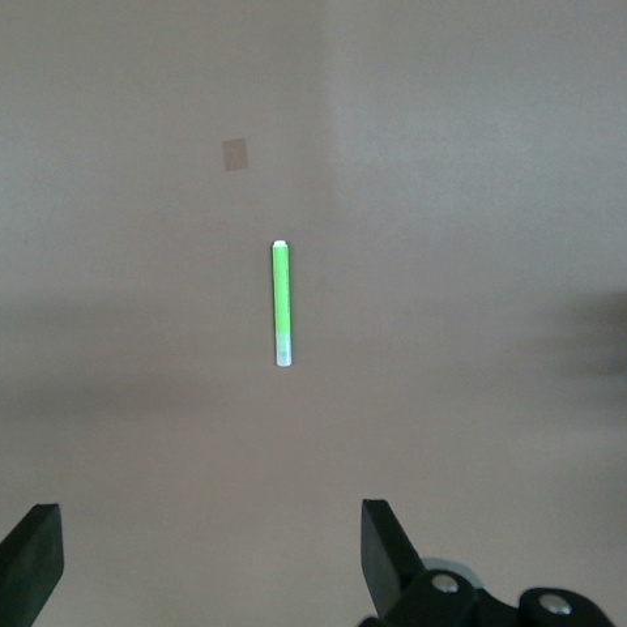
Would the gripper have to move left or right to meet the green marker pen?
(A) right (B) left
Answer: A
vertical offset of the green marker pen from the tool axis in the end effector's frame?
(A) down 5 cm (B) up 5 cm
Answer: B
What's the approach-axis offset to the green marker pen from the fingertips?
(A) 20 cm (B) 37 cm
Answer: B
